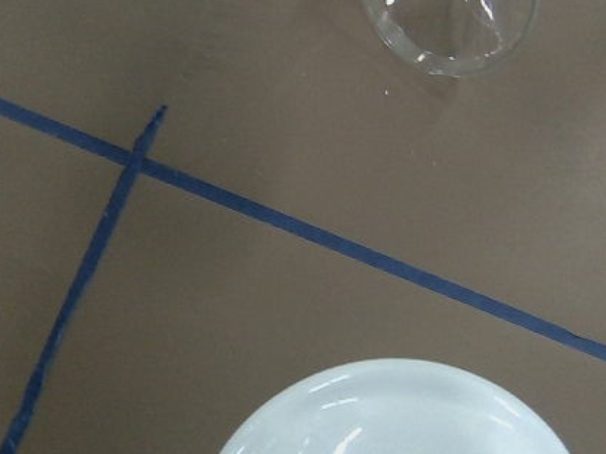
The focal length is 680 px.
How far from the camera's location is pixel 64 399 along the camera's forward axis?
1.327 feet

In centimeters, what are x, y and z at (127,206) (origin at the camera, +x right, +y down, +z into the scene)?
(-10.7, -1.2, 42.6)

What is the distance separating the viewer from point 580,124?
449mm

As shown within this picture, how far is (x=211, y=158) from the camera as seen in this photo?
0.434 m

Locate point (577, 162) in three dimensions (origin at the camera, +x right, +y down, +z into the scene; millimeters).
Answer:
(183, -43, 444)

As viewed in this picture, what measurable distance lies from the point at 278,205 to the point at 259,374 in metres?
0.106

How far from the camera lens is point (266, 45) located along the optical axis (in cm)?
44.8

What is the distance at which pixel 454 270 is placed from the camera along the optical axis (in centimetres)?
42.8

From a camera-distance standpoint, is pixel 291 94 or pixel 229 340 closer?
pixel 229 340

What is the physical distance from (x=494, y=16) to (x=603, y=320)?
0.216 m

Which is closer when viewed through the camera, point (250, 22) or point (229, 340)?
point (229, 340)

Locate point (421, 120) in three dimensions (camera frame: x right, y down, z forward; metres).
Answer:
(0.077, -0.070, 0.444)

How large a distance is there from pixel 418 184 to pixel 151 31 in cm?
19.6

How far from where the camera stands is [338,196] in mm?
433

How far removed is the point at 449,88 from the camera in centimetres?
44.9

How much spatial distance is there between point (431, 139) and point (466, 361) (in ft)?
0.476

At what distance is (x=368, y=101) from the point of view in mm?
445

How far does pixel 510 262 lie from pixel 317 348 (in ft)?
0.447

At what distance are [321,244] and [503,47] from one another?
7.18 inches

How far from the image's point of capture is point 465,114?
0.446m

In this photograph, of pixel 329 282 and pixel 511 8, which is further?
pixel 511 8
